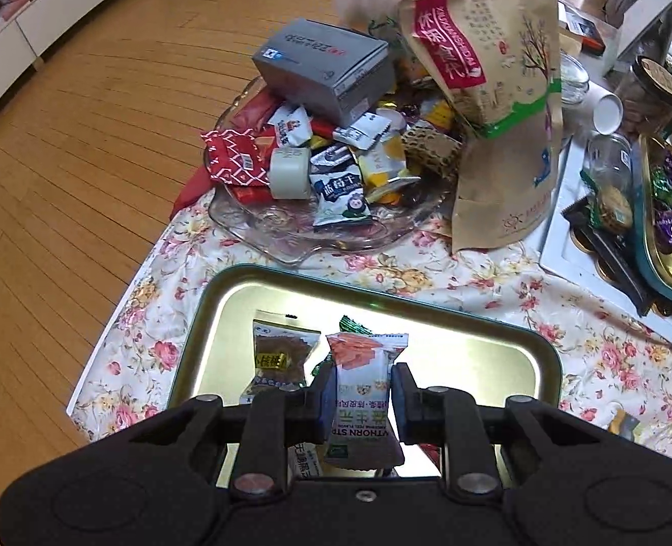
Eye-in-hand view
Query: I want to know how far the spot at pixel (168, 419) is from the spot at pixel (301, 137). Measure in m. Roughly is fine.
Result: 0.31
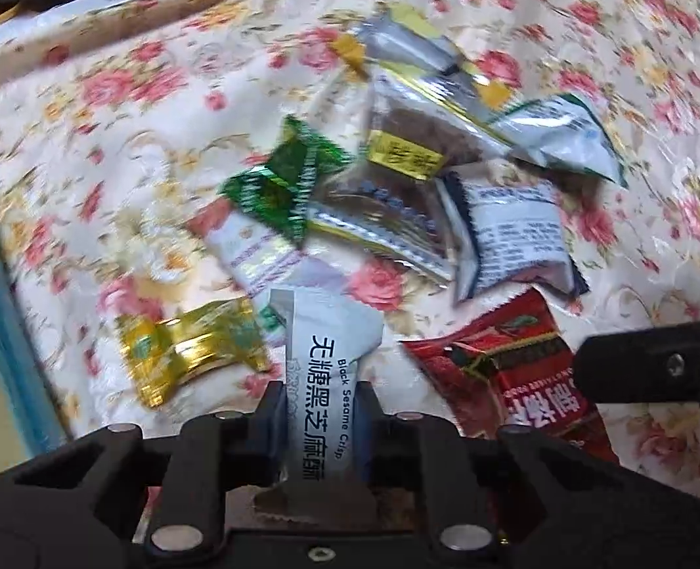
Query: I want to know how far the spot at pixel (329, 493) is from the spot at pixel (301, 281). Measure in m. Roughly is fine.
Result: 0.08
